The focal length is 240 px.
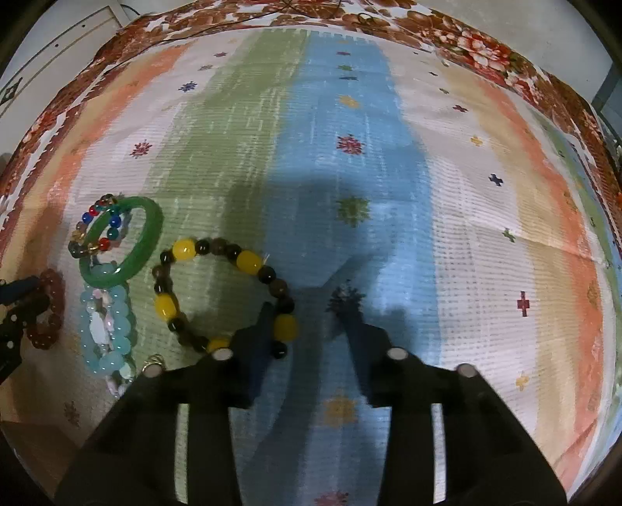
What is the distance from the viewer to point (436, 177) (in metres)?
0.16

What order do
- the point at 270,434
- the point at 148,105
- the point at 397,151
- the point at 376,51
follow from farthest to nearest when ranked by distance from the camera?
the point at 376,51, the point at 148,105, the point at 397,151, the point at 270,434

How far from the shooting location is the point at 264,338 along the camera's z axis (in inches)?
3.49

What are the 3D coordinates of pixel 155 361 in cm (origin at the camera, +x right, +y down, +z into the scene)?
(-8.9, 6.3, 10.5)

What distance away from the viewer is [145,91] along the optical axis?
0.21 metres

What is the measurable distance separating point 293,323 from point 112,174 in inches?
8.24

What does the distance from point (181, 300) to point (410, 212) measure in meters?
0.15

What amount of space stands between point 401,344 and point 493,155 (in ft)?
0.74

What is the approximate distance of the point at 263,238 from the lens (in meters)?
0.14

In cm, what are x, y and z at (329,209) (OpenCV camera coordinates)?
(1.1, -2.6, 14.6)

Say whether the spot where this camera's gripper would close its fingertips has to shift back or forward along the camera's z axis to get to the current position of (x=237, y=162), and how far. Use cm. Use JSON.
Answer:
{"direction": "forward", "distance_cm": 3.2}

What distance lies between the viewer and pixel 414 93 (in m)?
0.22

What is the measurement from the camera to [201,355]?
0.363 ft

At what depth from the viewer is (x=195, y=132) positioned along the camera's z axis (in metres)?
0.18

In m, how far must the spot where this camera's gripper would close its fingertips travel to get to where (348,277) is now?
0.03

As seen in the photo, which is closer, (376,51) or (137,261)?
(137,261)

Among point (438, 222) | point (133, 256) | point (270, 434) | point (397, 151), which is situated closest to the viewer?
point (270, 434)

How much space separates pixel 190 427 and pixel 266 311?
66mm

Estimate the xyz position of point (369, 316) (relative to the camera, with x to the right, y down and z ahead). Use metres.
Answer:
(0.031, 0.034, 0.121)

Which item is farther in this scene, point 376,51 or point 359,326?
point 376,51

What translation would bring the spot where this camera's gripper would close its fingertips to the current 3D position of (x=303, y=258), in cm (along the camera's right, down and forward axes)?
(-0.5, -3.3, 0.4)

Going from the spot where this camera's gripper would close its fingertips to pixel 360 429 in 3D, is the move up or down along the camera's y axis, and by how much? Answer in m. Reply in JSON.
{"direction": "down", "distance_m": 0.054}

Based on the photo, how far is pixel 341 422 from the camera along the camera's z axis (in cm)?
9.7

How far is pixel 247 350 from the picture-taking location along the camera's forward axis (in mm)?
78

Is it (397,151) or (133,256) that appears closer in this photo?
(133,256)

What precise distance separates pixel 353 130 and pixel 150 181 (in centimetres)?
17.1
